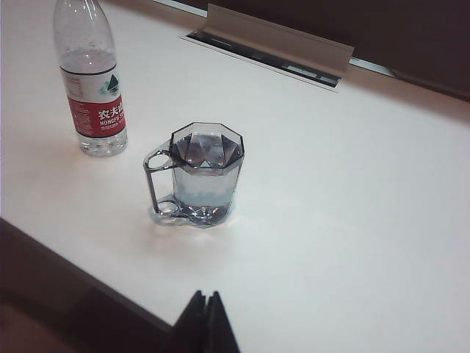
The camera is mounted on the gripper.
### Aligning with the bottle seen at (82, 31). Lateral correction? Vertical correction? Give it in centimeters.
Left 16.0 centimeters, up 2.7 centimeters

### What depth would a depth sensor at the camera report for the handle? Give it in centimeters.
Around 34.4 centimeters

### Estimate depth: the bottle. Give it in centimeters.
Around 34.8 centimeters

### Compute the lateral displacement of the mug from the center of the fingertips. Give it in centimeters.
Left 3.7 centimeters

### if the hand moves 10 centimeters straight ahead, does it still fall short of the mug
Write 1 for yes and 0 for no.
1

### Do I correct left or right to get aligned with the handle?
Left

